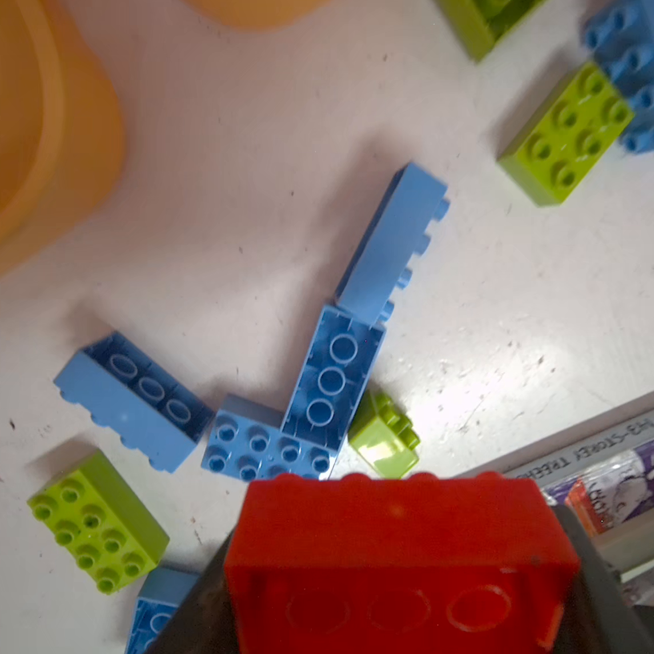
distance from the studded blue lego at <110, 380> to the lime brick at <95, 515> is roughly 7.3 cm
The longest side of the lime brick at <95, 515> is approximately 6.5 cm.
